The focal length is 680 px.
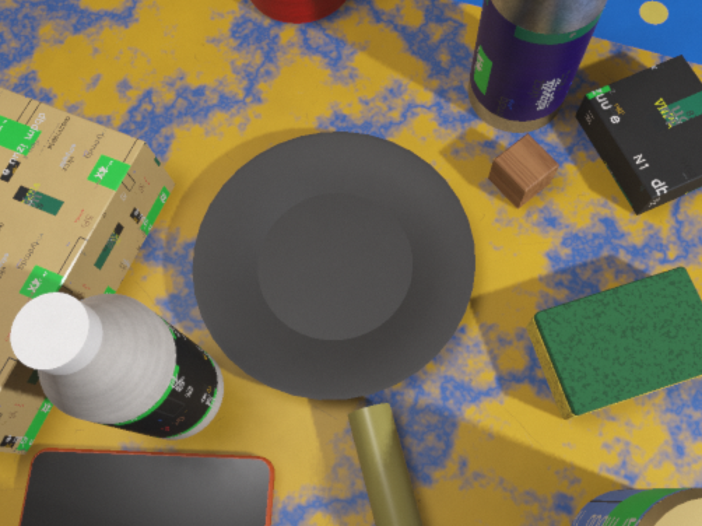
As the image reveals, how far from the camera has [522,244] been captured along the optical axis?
0.429 metres

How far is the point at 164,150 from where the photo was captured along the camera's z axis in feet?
1.529

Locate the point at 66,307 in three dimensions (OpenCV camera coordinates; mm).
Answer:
(-110, 17, 264)

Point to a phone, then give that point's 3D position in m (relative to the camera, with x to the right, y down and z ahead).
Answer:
(146, 516), at (-0.114, 0.142, 0.382)

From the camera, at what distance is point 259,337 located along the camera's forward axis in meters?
0.408

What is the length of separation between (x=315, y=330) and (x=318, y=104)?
16.2cm

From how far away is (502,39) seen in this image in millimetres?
377

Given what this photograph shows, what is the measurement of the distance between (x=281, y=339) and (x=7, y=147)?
19.6 cm

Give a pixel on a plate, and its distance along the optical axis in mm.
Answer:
[333, 265], 428 mm

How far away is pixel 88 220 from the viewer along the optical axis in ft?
1.266

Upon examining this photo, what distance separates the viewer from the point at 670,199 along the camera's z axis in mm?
427

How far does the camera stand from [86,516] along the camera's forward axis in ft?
1.259

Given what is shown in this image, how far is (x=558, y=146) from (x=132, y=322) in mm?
298

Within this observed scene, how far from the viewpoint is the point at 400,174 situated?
1.427 feet

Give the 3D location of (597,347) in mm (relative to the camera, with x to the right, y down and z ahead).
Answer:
(138, 47, 374)
